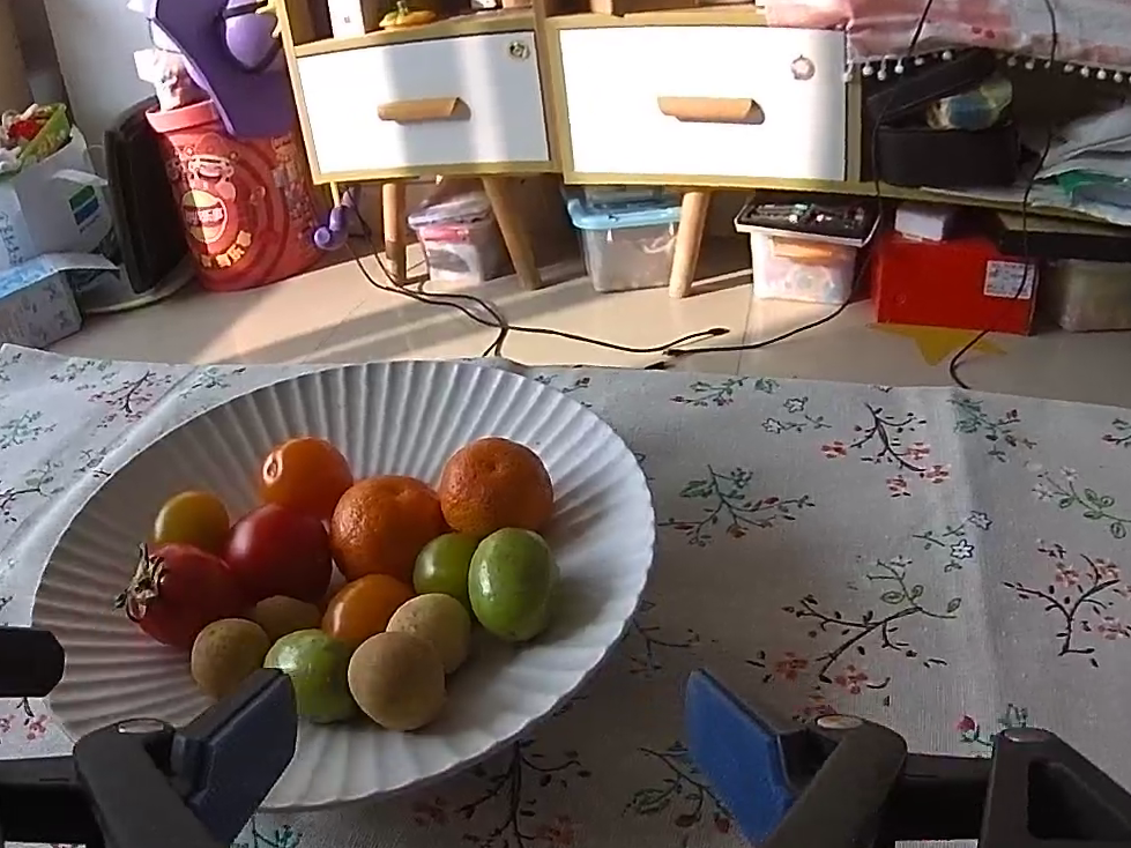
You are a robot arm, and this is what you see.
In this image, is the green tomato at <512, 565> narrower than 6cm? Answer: Yes
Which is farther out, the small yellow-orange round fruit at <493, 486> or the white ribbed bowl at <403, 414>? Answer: Looks like the white ribbed bowl.
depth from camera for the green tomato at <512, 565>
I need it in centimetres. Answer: Its depth is about 23.7cm.
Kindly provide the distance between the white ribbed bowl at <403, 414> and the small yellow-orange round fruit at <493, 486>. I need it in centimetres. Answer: ~8.3cm
